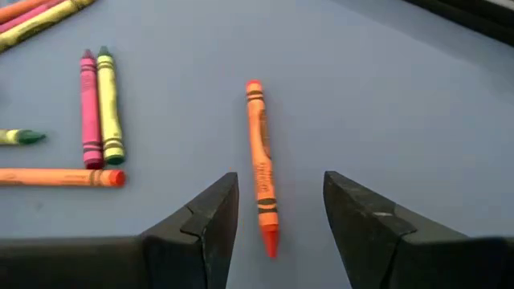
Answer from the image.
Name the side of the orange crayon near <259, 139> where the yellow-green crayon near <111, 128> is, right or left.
left
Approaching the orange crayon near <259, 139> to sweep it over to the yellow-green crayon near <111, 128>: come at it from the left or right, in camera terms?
right
